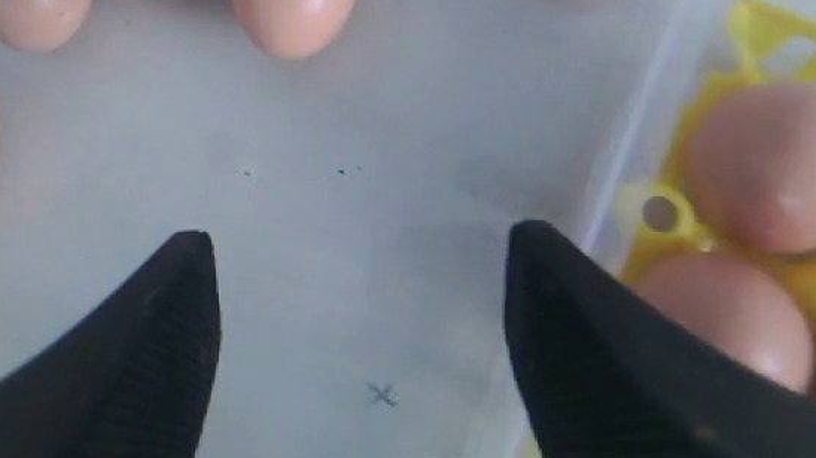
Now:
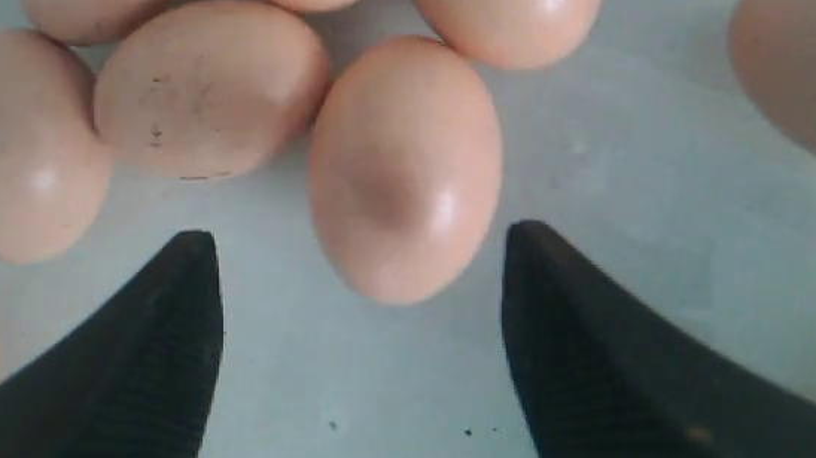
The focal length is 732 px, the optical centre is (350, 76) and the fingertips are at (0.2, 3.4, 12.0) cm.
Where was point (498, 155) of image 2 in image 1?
out of view
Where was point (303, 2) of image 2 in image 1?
out of view
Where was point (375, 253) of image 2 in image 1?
[273, 20]
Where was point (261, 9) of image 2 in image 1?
out of view
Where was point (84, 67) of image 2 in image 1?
out of view
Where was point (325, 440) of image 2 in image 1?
[241, 186]
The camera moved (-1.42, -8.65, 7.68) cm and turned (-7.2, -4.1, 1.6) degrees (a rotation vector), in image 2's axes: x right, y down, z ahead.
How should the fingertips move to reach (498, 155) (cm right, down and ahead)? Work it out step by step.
Same point in image 1: out of view, so can't triangulate
Estimated depth ≈ 15.0 cm
Right of the camera = (x - centre x) × depth / focal length = (498 - 350) × 15.0 / 732 = 3.0 cm
Down from the camera = (y - centre y) × depth / focal length = (155 - 76) × 15.0 / 732 = 1.6 cm
From the fingertips = (right, down, depth) - fingertips = (3.0, 1.6, 15.0) - (0.2, 3.4, 12.0) = (2.8, -1.8, 3.0) cm
Between the fingers? no
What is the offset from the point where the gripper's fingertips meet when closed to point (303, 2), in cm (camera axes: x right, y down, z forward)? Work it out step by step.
Same point in image 1: out of view, so can't triangulate
Estimated depth ≈ 16.7 cm
Right of the camera = (x - centre x) × depth / focal length = (303 - 350) × 16.7 / 732 = -1.1 cm
Down from the camera = (y - centre y) × depth / focal length = (2 - 76) × 16.7 / 732 = -1.7 cm
From the fingertips = (right, down, depth) - fingertips = (-1.1, -1.7, 16.7) - (0.2, 3.4, 12.0) = (-1.3, -5.1, 4.7) cm
Between the fingers? no
